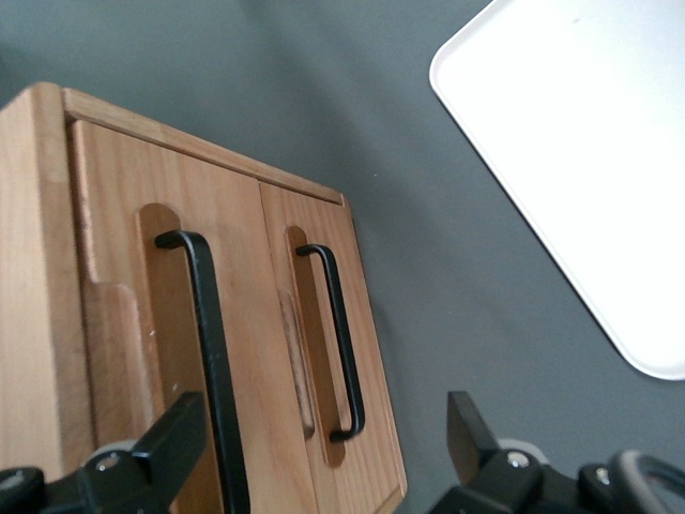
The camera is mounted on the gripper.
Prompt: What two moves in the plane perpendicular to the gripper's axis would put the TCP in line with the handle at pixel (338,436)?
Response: right: 0.2 cm, down: 11.6 cm

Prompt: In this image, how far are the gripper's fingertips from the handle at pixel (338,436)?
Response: about 20.6 cm

